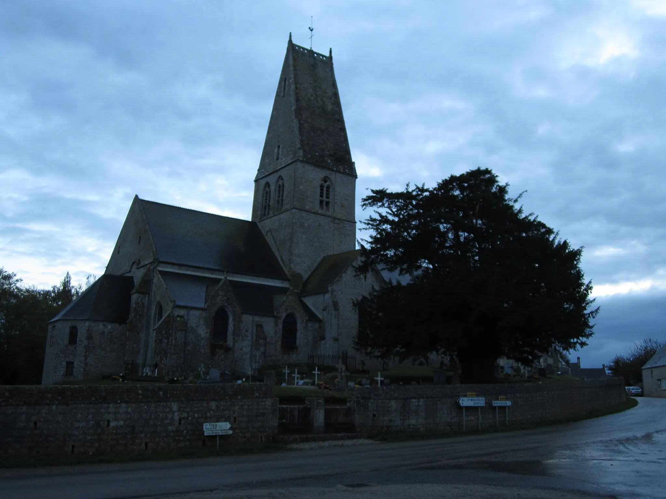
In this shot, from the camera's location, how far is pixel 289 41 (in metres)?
48.3

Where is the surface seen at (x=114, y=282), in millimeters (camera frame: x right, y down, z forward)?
(-13846, 2072, 37875)

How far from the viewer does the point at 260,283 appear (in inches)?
1620

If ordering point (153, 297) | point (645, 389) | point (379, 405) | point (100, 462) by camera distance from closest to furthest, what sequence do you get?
point (100, 462) < point (379, 405) < point (153, 297) < point (645, 389)

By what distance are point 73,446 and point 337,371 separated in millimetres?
22900

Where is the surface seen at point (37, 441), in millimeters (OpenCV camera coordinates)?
(-6704, 4345, 13539)

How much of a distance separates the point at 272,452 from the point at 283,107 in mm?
36228

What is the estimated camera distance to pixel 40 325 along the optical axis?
45.9 m

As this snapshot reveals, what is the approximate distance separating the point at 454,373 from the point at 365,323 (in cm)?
525

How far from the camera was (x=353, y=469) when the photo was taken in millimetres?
12812

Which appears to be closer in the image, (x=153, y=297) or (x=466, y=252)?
(x=466, y=252)

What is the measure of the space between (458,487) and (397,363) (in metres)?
31.9

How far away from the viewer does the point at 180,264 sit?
37.6 metres

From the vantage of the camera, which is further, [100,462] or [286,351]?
[286,351]

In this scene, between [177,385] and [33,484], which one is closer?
[33,484]

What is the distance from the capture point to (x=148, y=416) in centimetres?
1489

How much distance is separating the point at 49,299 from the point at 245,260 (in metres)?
23.4

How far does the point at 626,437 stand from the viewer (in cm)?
1803

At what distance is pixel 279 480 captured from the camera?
11.5 meters

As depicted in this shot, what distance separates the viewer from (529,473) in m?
11.8

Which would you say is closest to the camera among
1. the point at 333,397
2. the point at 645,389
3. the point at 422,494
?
the point at 422,494

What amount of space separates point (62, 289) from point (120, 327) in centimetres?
3065

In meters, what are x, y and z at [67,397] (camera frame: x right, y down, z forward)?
(-6.24, 3.49, 14.05)
